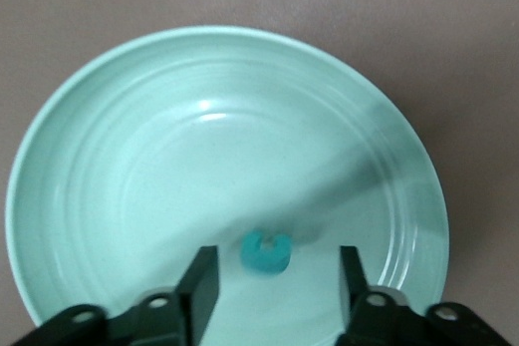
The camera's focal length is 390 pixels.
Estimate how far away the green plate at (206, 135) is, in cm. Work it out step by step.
Physical size ≈ 18.8 cm
Edge pixels: (8, 190), (440, 190)
Size in pixels = 440 - 8 = 432 px
Distance from the camera = focal length × physical size / size in pixels = 390 × 18.8 / 432 = 17.0 cm
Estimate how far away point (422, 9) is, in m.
0.17
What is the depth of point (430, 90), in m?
0.18
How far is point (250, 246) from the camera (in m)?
0.19
